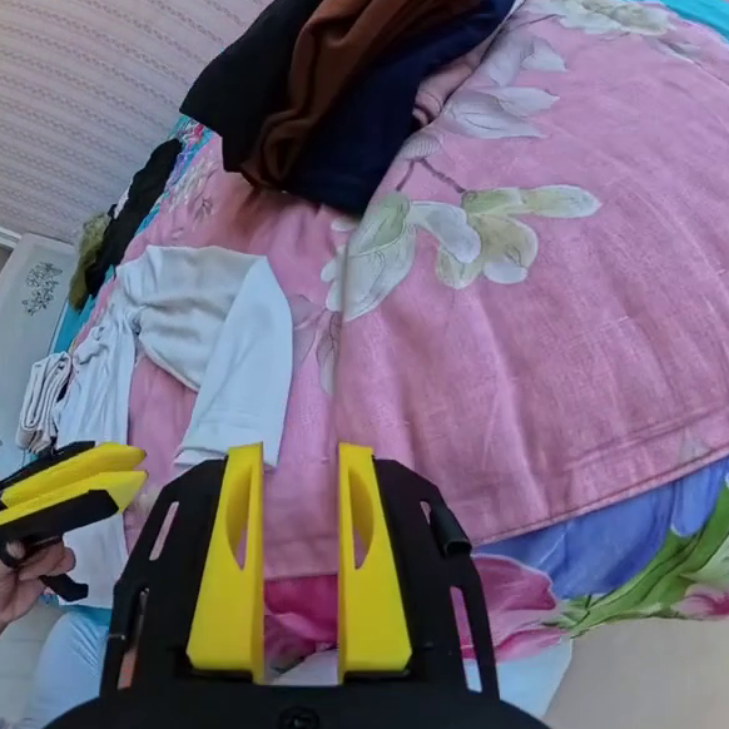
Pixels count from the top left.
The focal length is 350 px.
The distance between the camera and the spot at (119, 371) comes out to 481 millimeters.
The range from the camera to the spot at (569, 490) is 135 millimeters.
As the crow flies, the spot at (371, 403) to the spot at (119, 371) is 482 millimeters.
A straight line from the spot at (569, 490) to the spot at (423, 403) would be 84 millimeters long.
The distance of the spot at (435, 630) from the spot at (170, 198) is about 921 millimeters.
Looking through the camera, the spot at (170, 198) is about 718 millimeters away.
